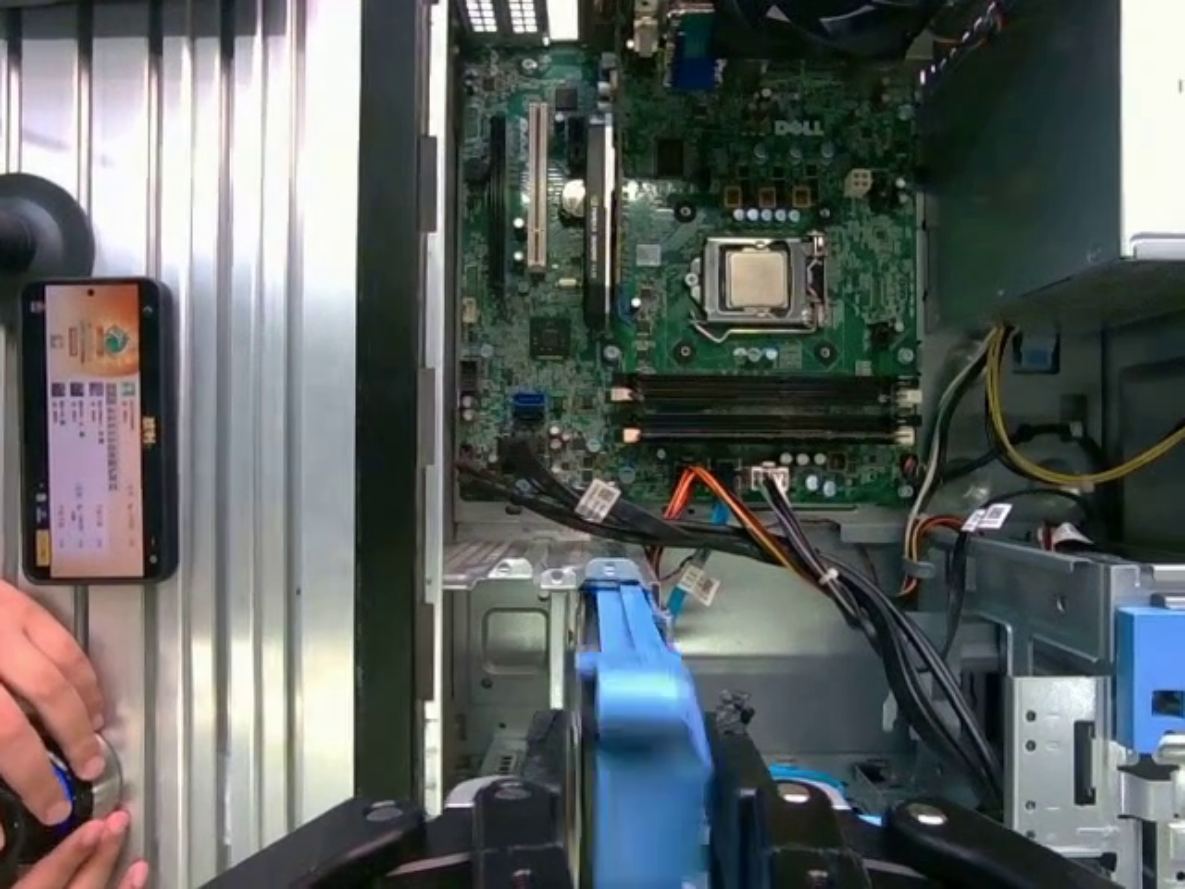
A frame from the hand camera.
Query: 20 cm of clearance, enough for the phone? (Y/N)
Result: Y
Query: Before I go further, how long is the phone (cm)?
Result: 16.5 cm
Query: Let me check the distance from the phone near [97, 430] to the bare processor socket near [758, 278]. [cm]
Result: 36.4 cm
